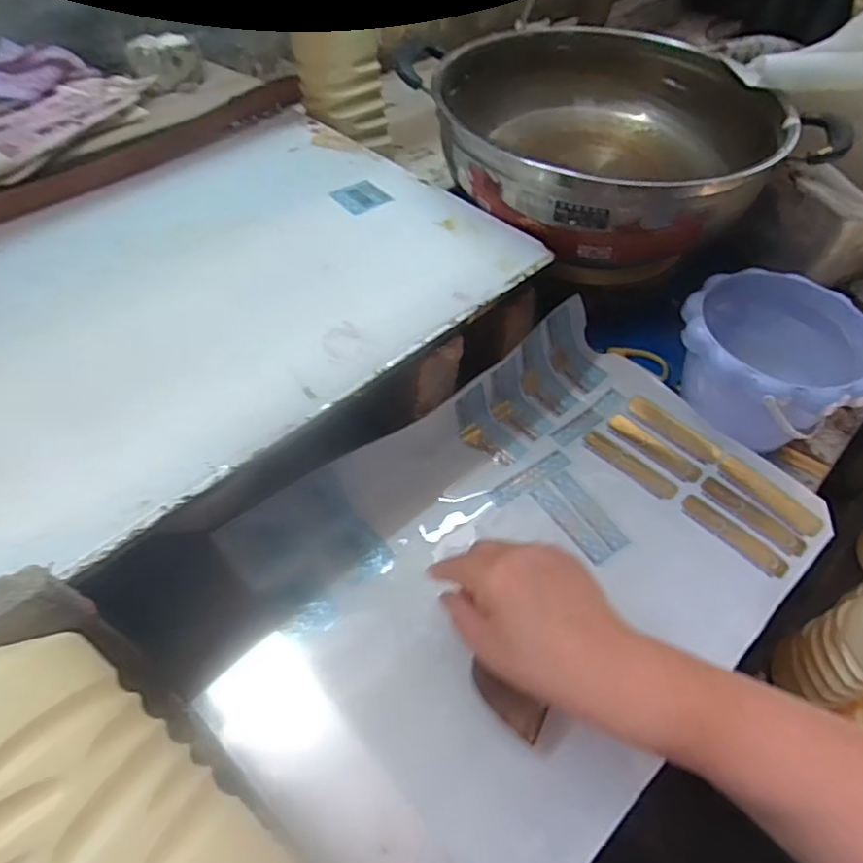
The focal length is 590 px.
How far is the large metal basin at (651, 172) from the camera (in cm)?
59.1
